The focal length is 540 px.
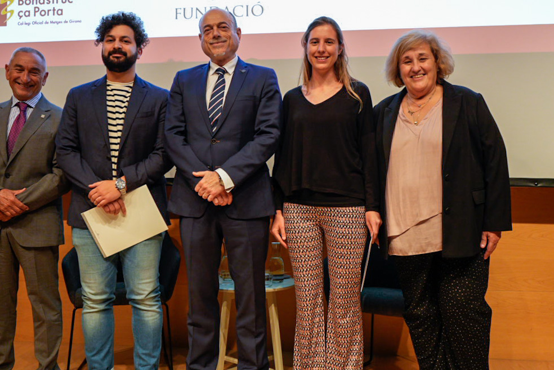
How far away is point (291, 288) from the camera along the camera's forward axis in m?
3.13

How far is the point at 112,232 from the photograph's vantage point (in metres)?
2.30

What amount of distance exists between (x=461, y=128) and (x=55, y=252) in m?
1.92

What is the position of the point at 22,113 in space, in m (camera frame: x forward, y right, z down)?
(2.56, -1.24, -0.35)

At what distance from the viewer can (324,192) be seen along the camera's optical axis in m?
2.21

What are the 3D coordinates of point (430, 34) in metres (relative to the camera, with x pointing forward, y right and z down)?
(2.27, 0.62, -0.61)

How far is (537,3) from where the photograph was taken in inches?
117

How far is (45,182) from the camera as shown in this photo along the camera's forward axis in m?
2.44

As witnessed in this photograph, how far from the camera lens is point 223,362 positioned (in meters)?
2.59

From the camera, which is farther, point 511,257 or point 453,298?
point 511,257

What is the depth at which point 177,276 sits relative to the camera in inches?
124

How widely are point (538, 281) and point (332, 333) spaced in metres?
1.55

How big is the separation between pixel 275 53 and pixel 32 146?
1.40m

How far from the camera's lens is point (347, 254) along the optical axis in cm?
221

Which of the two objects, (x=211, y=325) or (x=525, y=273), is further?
(x=525, y=273)

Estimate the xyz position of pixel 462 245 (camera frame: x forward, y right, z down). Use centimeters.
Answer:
(214, 71, 23)

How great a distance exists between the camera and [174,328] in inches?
132

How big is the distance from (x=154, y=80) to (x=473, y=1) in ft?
5.92

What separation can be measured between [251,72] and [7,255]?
1440 millimetres

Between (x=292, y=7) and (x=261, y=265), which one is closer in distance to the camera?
(x=261, y=265)

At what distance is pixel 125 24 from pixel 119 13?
0.09m
